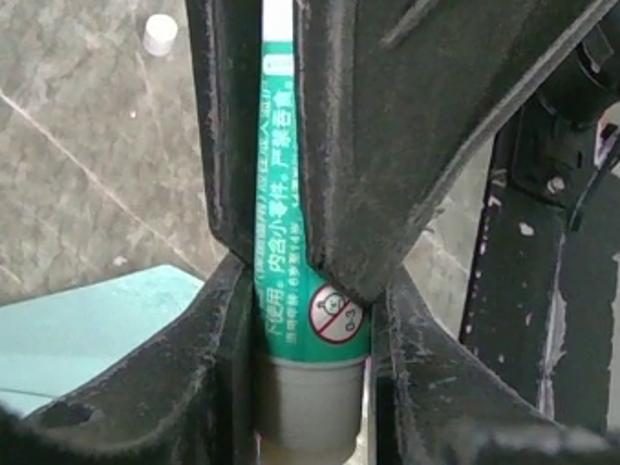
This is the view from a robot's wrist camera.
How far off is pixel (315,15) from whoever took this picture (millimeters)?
Approx. 100 millimeters.
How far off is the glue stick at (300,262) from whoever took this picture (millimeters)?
Approx. 116 millimeters.
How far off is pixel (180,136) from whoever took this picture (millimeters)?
Approx. 517 millimeters.
